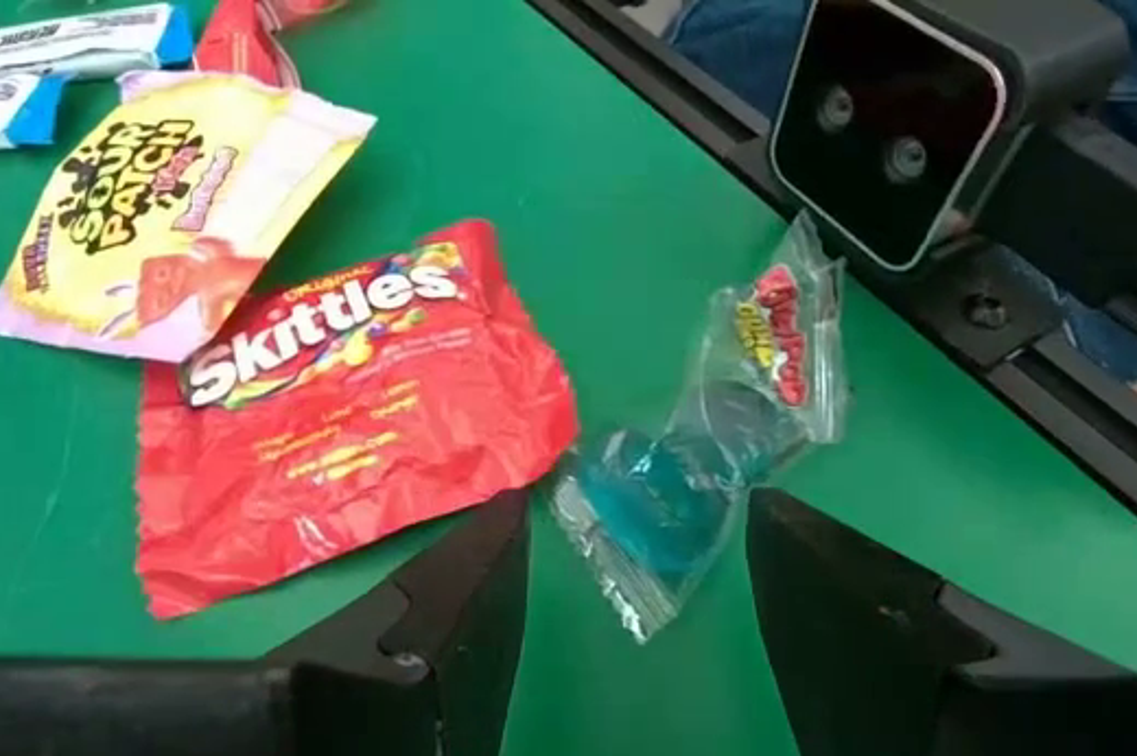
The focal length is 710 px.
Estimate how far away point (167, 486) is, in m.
0.13
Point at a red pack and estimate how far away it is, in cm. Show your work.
Pixel: (370, 405)
Edges: (139, 489), (537, 336)
Apparent span = √((537 − 139)² + (489 − 336)²) = 426 px
Actual span ≈ 8.1 cm
Depth = focal length × actual span ÷ apparent span = 710 × 8.1 ÷ 426 = 13.5 cm
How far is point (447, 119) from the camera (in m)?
0.20
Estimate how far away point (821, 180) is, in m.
0.14
